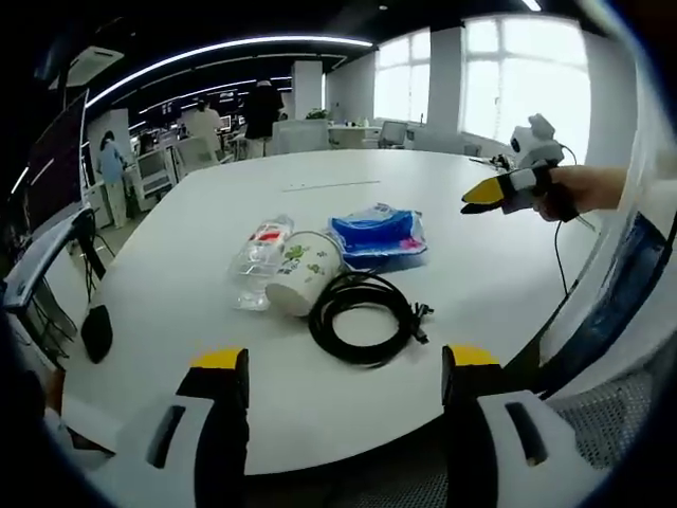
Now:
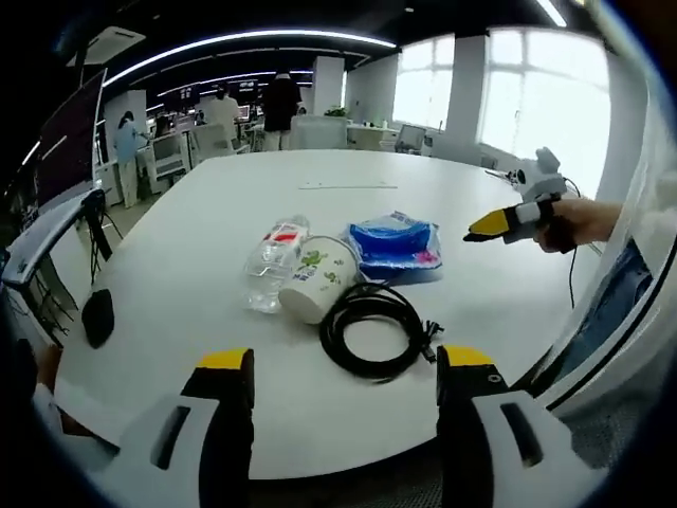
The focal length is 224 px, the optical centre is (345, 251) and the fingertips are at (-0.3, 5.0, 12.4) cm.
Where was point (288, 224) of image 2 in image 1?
[272, 224]
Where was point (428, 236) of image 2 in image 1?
[411, 223]
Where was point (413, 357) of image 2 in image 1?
[404, 340]
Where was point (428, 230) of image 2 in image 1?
[411, 217]
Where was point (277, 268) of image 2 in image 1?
[263, 266]
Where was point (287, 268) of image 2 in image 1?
[273, 266]
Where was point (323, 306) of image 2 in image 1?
[309, 297]
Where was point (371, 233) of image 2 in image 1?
[354, 225]
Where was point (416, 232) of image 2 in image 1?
[398, 220]
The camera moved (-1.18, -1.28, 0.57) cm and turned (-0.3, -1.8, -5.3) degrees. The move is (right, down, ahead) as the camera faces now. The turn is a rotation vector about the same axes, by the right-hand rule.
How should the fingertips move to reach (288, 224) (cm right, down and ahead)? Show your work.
In image 1: (272, 224)
Lens distortion: small
With the camera's turn undone = (272, 224) rotated by (0.3, 1.8, 5.3) degrees = (282, 217)
Shift in y = 217 - 224 = -7 px, too small to triangulate
Estimated depth ≈ 29.6 cm
Right of the camera ≈ -7.8 cm
Down from the camera ≈ -3.7 cm
From the fingertips = (right, down, depth) - fingertips = (-7.8, -3.7, 29.6) - (-0.3, 5.0, 12.4) = (-7.5, -8.7, 17.2) cm
Between the fingers? no
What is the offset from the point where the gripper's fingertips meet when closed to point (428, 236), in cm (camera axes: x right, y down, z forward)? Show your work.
In image 1: (411, 223)
Lens distortion: small
With the camera's turn undone = (411, 223) rotated by (0.3, 1.8, 5.3) degrees = (421, 228)
Shift in y = 228 - 236 = -8 px, too small to triangulate
Estimated depth ≈ 33.2 cm
Right of the camera ≈ 13.0 cm
Down from the camera ≈ -2.4 cm
From the fingertips = (right, down, depth) - fingertips = (13.0, -2.4, 33.2) - (-0.3, 5.0, 12.4) = (13.3, -7.4, 20.8) cm
Between the fingers? no
